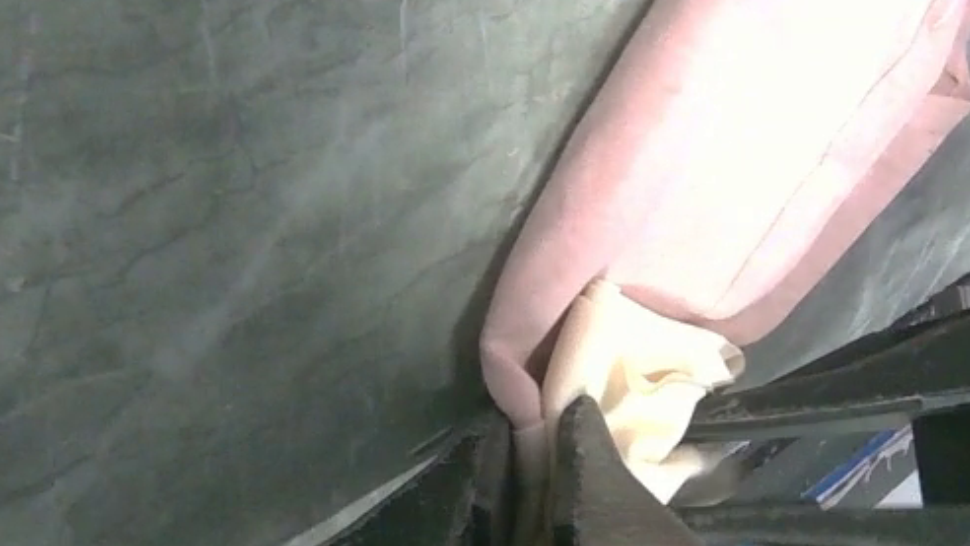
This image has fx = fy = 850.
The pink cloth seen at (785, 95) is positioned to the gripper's right.
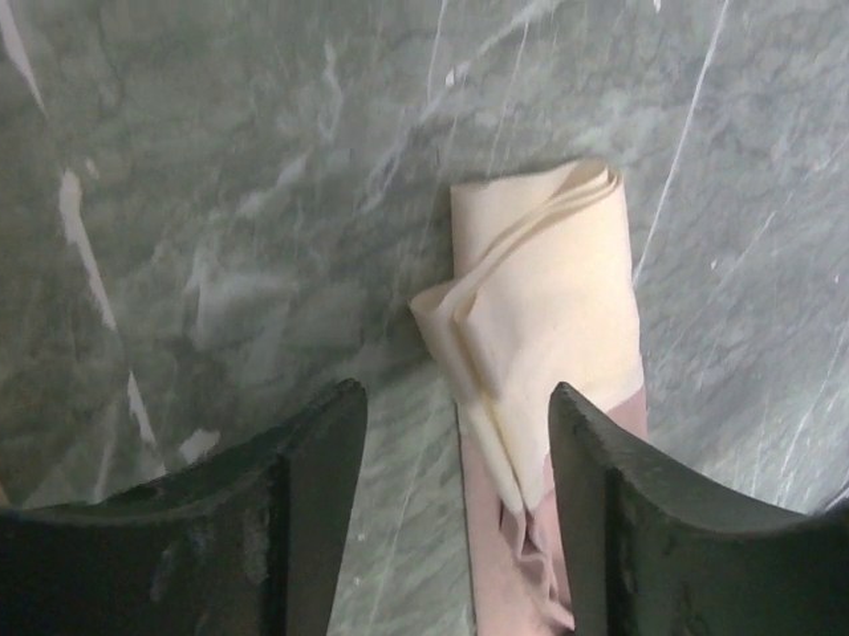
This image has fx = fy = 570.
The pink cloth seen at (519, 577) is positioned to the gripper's right.
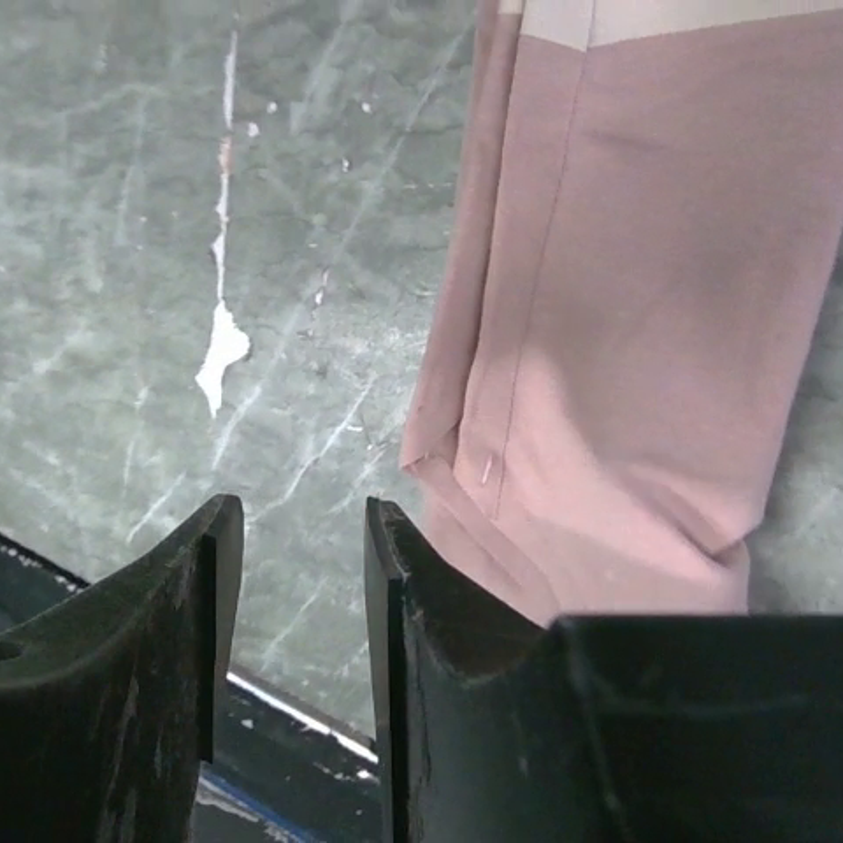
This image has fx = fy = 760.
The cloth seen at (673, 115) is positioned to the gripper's right.
